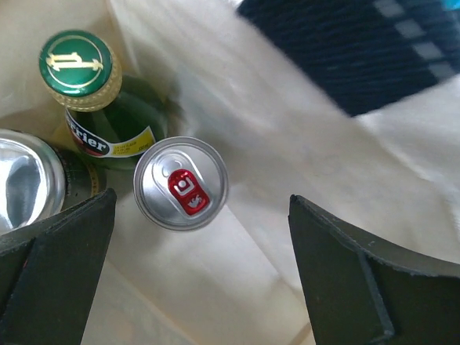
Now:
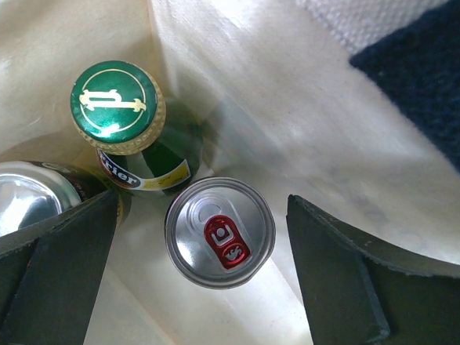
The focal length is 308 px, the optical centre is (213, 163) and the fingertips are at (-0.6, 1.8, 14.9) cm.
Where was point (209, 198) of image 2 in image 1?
[171, 155]
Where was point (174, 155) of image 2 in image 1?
[137, 122]
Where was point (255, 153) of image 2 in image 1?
[212, 118]
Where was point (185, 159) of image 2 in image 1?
[148, 126]
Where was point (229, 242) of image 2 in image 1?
[190, 192]
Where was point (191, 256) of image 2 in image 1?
[157, 205]
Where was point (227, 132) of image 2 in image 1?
[186, 100]
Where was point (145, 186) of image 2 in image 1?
[114, 152]
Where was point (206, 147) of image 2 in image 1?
[171, 121]
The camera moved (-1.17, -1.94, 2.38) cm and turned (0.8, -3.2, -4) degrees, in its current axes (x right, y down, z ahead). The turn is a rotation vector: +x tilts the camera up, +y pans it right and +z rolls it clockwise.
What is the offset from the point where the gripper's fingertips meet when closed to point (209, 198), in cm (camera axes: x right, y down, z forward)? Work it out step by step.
In image 1: (171, 155)
Lens distortion: small
Corrected for the turn = (171, 155) rotated by (-0.8, 3.2, 4) degrees = (189, 157)
Shift in y = 157 - 198 = -41 px
Pixels from centre = 157 - 163 = -6 px
Depth = (focal length * move down - pixels from centre * move ahead) / shift = (308 * (-1.94) - (-6) * 2.38) / (-41) = (-597.52 - (-14.28)) / (-41) = -583.24 / (-41) = 14.2 cm
Right of the camera = (x - centre x) * depth / focal length = (209 - 213) * 14.2 / 308 = -0.2 cm
Down from the camera = (y - centre y) * depth / focal length = (198 - 163) * 14.2 / 308 = 1.6 cm
From the fingertips = (right, down, depth) - fingertips = (-0.2, 1.6, 14.2) - (-0.6, 1.8, 14.9) = (0.4, -0.2, -0.7) cm
Between the fingers? yes
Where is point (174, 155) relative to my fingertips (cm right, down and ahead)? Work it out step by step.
In image 1: (137, 122)
Lens distortion: small
Corrected for the turn = (137, 122) rotated by (-0.8, 3.2, 4) degrees = (158, 122)
Shift in y = 122 - 155 = -33 px
Pixels from centre = 122 - 163 = -41 px
Depth = (focal length * move down - pixels from centre * move ahead) / shift = (308 * (-1.94) - (-41) * 2.38) / (-33) = (-597.52 - (-97.58)) / (-33) = -499.94 / (-33) = 15.1 cm
Right of the camera = (x - centre x) * depth / focal length = (174 - 213) * 15.1 / 308 = -1.9 cm
Down from the camera = (y - centre y) * depth / focal length = (155 - 163) * 15.1 / 308 = -0.4 cm
From the fingertips = (right, down, depth) - fingertips = (-1.9, -0.4, 15.1) - (-0.6, 1.8, 14.9) = (-1.3, -2.2, 0.2) cm
Between the fingers? no
